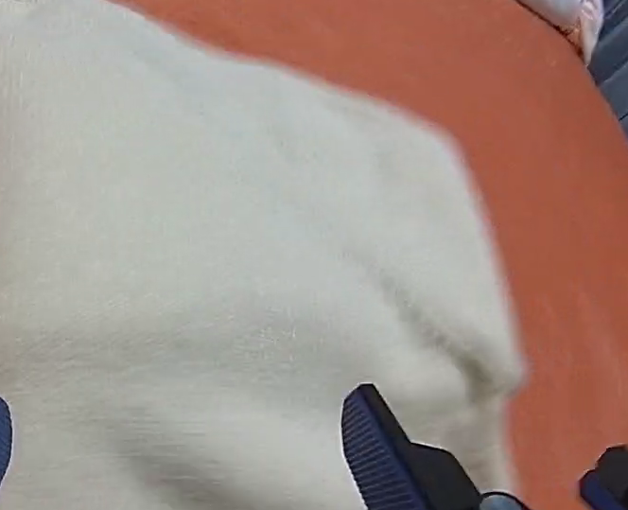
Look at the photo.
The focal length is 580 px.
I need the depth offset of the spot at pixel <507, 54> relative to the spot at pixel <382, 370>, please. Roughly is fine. 66 centimeters more distance.
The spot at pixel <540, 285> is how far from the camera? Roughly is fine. Its depth is about 53 centimeters.
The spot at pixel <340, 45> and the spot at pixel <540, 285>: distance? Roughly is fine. It comes to 29 centimeters.
